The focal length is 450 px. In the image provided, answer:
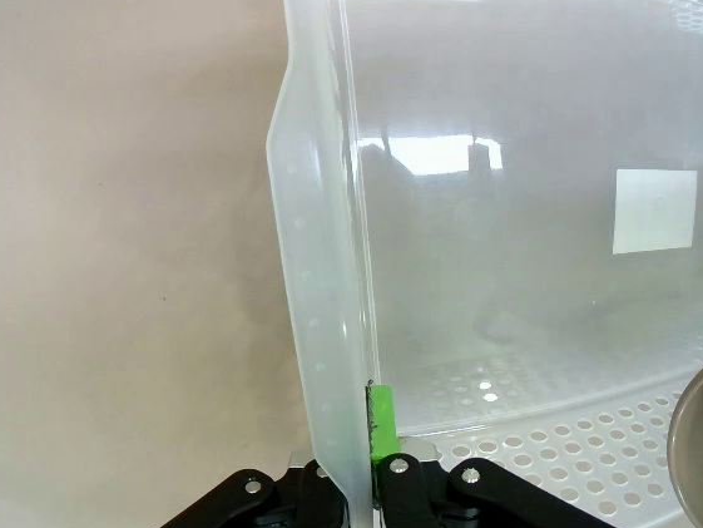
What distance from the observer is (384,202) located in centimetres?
17.0

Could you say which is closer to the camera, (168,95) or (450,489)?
(450,489)

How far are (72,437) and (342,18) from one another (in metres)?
0.219

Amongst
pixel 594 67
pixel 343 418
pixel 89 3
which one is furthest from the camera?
pixel 594 67

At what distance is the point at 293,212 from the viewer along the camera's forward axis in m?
0.083

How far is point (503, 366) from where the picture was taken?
0.199m

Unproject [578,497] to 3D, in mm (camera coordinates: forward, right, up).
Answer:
(159, 98, -98)

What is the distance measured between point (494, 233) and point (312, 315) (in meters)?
0.113

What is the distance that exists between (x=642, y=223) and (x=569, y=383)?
0.086m

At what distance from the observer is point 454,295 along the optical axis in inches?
7.31

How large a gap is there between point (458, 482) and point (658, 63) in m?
0.199

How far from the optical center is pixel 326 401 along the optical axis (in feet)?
0.301

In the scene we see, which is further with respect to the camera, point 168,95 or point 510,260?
point 510,260

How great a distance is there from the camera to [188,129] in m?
0.150

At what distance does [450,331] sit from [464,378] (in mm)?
25

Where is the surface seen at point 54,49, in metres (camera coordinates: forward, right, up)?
(0.133, -0.112, 0.083)

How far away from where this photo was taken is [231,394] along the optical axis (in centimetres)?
18.1

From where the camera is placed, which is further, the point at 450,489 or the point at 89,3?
the point at 89,3

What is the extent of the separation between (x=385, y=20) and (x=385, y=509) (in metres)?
0.153

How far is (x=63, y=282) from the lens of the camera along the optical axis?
160 millimetres

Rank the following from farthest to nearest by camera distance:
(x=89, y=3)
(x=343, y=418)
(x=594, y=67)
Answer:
(x=594, y=67) > (x=89, y=3) > (x=343, y=418)

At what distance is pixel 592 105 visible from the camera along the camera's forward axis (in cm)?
16.6

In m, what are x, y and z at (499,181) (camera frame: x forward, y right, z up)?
(0.171, 0.058, 0.033)
